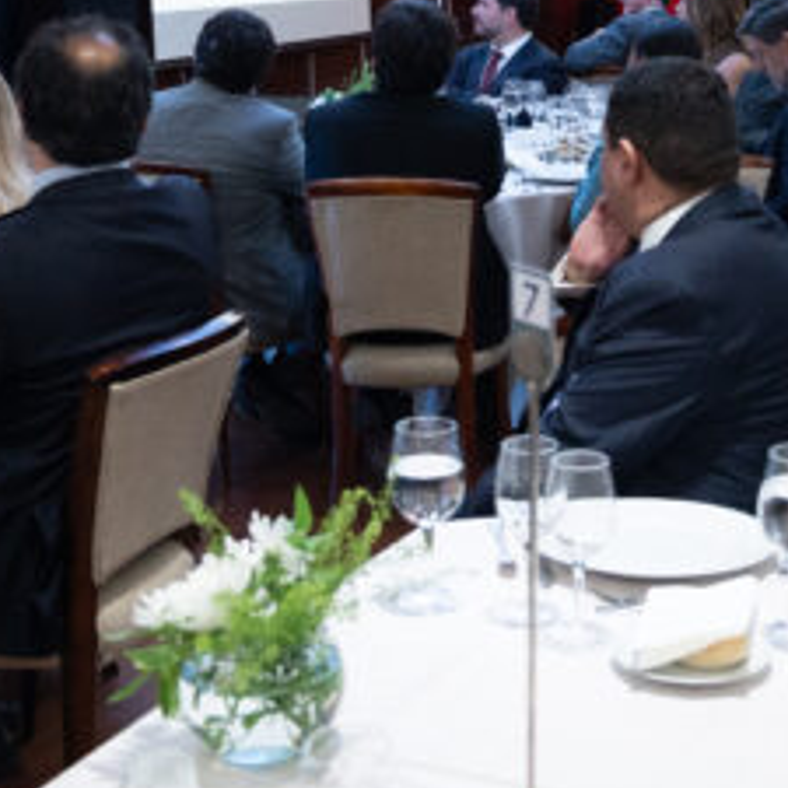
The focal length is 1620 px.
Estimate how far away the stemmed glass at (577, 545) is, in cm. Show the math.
Edges: (580, 448), (580, 641)
True size ≈ 20.0 cm
Size in pixels = 641 - 448 = 193 px
Distance = focal length × true size / size in pixels = 1620 × 20.0 / 193 = 167.9 cm
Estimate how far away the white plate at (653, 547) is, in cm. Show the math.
Edges: (541, 541), (766, 543)
True size ≈ 26.8 cm
Size in pixels = √((766 - 541)² + (543 - 541)²) = 225 px
Distance = focal length × true size / size in pixels = 1620 × 26.8 / 225 = 193.0 cm
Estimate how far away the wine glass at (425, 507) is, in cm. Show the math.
Edges: (429, 415), (418, 614)
True size ≈ 22.4 cm
Size in pixels = √((429 - 418)² + (614 - 415)²) = 199 px
Distance = focal length × true size / size in pixels = 1620 × 22.4 / 199 = 182.4 cm
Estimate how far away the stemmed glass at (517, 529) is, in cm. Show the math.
Edges: (521, 432), (523, 623)
True size ≈ 20.3 cm
Size in pixels = √((523 - 521)² + (623 - 432)²) = 191 px
Distance = focal length × true size / size in pixels = 1620 × 20.3 / 191 = 172.2 cm
